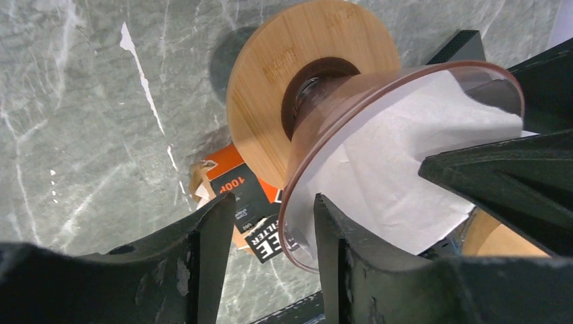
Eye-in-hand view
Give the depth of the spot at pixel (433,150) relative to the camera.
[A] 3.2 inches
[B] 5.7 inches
B

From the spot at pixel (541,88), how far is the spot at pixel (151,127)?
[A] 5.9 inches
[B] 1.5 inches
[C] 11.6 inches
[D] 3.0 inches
C

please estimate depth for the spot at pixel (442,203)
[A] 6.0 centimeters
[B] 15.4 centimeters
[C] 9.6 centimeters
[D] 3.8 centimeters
B

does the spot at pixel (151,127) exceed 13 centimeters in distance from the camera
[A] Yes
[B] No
A

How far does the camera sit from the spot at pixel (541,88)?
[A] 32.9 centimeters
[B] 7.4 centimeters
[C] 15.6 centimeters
C

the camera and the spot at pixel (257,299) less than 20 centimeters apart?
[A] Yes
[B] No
B

